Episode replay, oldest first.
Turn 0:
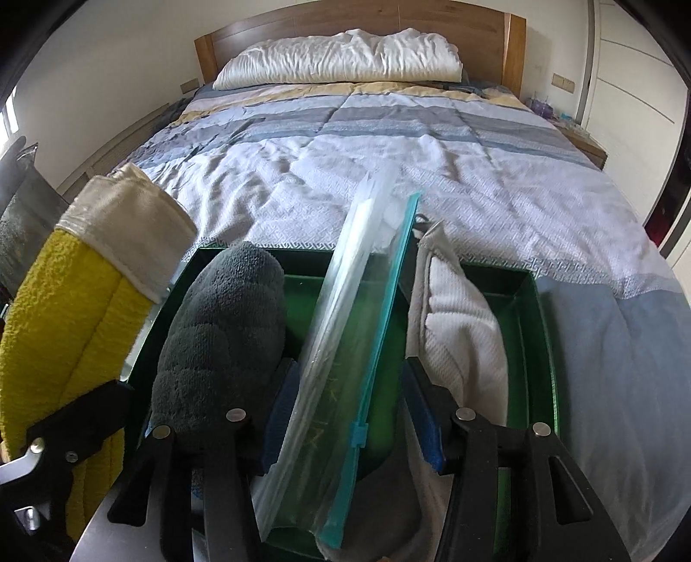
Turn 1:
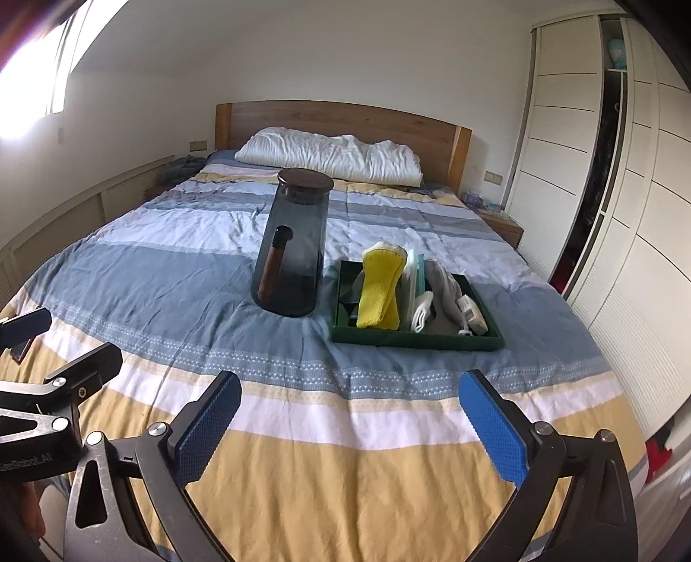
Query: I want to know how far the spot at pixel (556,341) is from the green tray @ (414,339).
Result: 38.1 centimeters.
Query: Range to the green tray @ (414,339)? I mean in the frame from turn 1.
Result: 42.9 centimeters.
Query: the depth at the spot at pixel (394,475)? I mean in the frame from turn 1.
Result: 26.5 centimeters.
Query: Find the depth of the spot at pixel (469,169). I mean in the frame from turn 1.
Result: 175.2 centimeters.
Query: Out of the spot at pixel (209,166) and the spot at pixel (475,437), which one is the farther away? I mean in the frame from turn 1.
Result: The spot at pixel (209,166).
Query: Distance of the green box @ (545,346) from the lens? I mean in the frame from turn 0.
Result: 14.3 centimeters.
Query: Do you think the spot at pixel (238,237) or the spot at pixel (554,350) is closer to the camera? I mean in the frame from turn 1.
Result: The spot at pixel (554,350).
